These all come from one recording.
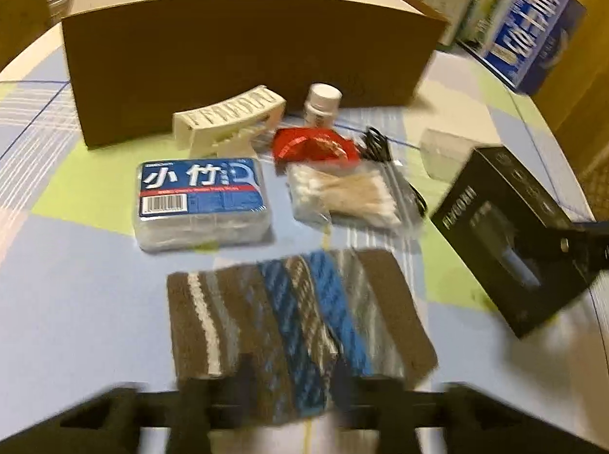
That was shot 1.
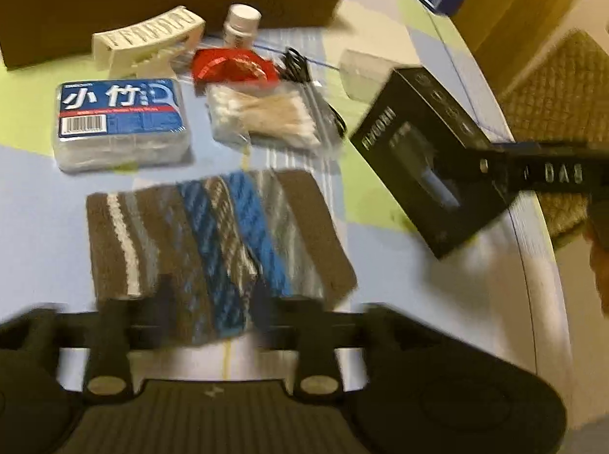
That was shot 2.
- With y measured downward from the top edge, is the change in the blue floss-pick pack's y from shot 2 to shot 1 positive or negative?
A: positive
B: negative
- A
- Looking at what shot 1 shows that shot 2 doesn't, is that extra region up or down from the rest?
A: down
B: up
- B
